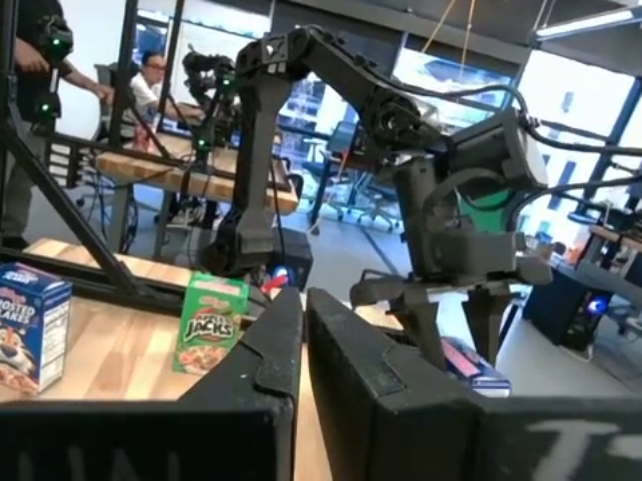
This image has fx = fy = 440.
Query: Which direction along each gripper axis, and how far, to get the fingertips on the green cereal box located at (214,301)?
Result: In the end effector's frame, the offset from the fingertips to the green cereal box located at (214,301) is 7.9 cm to the left, 20.3 cm down and 37.0 cm forward.
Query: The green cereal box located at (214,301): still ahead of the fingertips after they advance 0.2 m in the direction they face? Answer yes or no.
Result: yes
